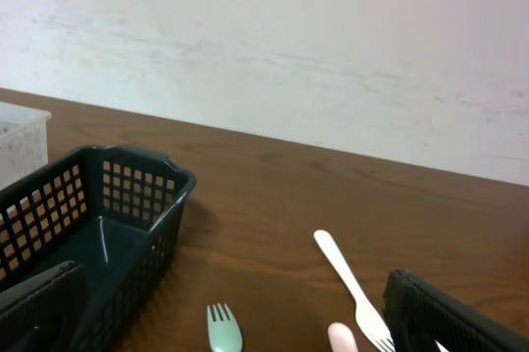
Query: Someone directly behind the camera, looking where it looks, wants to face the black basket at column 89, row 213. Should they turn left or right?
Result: left
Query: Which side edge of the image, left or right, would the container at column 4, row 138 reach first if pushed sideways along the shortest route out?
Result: left
